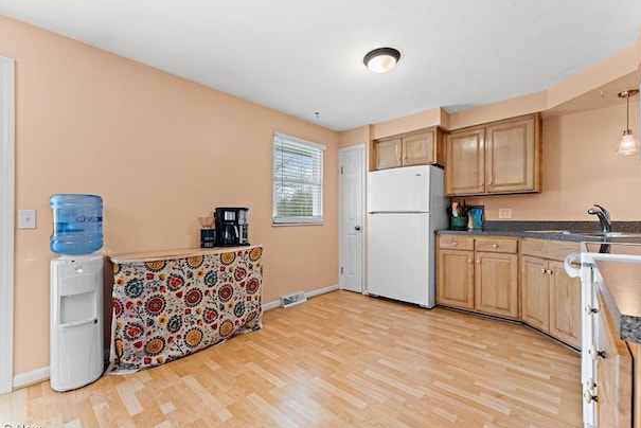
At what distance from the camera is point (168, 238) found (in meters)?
2.53

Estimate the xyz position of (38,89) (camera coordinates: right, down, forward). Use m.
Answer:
(-1.89, -0.83, 1.93)

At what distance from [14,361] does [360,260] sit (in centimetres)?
337

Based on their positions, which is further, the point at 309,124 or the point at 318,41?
the point at 309,124

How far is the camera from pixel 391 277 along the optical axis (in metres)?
3.67

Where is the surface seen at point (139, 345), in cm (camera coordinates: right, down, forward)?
(-130, 94, 205)

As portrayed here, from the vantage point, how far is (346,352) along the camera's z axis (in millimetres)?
2319

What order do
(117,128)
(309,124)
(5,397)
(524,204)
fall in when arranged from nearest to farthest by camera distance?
(5,397) < (117,128) < (524,204) < (309,124)

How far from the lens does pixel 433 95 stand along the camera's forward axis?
300 centimetres

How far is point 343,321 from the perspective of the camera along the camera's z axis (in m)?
2.98

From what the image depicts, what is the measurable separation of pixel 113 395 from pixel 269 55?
257 cm

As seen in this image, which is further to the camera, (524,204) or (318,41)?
(524,204)

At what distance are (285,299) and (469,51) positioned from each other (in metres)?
3.02

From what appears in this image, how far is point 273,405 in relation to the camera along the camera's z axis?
66.1 inches

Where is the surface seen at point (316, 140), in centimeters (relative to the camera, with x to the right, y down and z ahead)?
(-6, -102, 397)

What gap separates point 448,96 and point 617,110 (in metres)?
1.52

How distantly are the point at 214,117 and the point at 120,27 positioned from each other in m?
1.01

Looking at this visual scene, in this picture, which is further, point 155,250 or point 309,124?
point 309,124

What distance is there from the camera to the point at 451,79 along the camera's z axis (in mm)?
2657

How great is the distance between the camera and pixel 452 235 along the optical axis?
10.9ft

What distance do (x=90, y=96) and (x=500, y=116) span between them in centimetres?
382

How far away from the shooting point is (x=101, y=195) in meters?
2.16

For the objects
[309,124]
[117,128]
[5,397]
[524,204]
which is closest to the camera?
[5,397]
